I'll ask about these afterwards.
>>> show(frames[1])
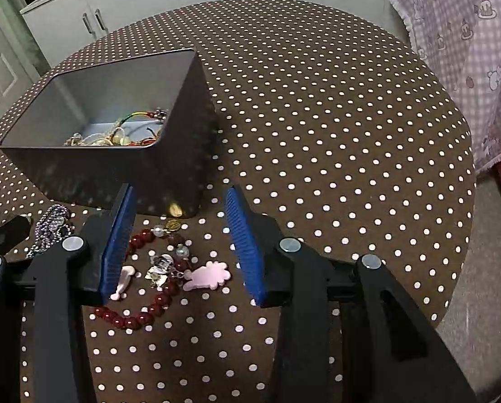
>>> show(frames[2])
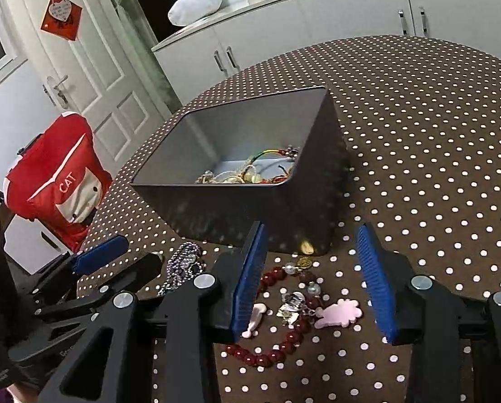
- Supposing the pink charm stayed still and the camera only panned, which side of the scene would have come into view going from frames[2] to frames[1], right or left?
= right
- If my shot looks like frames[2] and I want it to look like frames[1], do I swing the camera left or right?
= right
